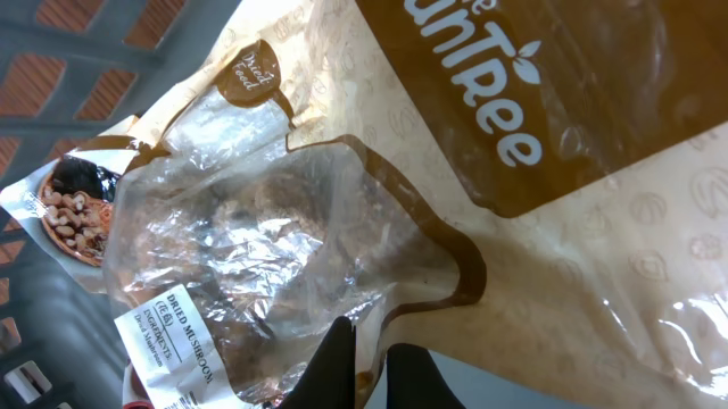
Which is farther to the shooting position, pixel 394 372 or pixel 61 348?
pixel 61 348

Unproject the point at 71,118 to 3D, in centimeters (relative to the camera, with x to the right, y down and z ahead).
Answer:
(-10.3, -3.0, 12.8)

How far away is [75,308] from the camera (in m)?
0.20

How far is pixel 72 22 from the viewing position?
0.10 metres

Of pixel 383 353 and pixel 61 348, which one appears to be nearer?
pixel 383 353

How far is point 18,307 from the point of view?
192mm

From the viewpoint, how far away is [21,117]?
11.5cm

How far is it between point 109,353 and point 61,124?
0.14m

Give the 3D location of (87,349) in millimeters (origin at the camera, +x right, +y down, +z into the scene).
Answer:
(-155, 80, 203)

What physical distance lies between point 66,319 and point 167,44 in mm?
168

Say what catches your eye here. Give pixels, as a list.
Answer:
- white label (168, 339)

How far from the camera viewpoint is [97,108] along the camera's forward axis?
5.18 inches

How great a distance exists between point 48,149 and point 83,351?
0.13 meters

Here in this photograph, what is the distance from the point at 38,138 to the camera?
12.6 cm

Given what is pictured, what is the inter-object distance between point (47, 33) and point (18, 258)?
13.1cm

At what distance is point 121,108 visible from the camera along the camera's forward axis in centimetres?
13.8

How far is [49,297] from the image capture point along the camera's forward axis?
195 mm

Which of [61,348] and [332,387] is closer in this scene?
[332,387]
